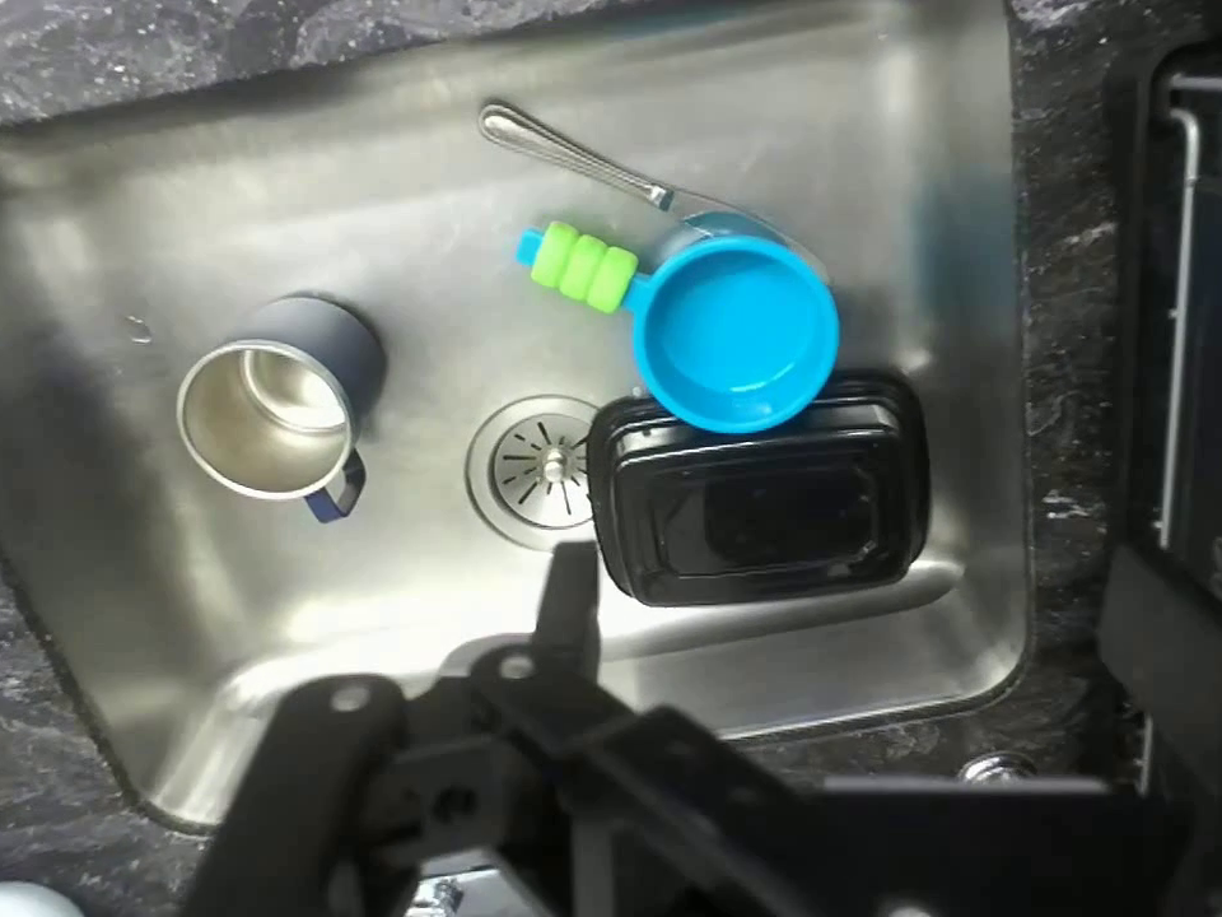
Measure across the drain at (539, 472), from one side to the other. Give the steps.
Physical size ≈ 7.8 cm
Edges: (467, 470), (585, 474)
Size in pixels = √((585 - 467)² + (474 - 470)²) = 118 px
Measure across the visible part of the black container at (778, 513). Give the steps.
Physical size ≈ 21.3 cm
Edges: (593, 512), (927, 472)
Size in pixels = √((927 - 593)² + (512 - 472)²) = 336 px
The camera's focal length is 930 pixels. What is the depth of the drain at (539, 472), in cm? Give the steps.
Depth = focal length × physical size / size in pixels = 930 × 7.8 / 118 = 61.5 cm
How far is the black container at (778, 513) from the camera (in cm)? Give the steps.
Depth = focal length × physical size / size in pixels = 930 × 21.3 / 336 = 59.0 cm
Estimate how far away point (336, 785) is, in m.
0.092
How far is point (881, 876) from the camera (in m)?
0.073
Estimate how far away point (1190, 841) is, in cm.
7.8
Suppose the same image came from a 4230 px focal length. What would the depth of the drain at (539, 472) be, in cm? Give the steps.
Depth = focal length × physical size / size in pixels = 4230 × 7.8 / 118 = 279.6 cm
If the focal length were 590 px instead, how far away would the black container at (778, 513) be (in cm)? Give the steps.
Depth = focal length × physical size / size in pixels = 590 × 21.3 / 336 = 37.4 cm
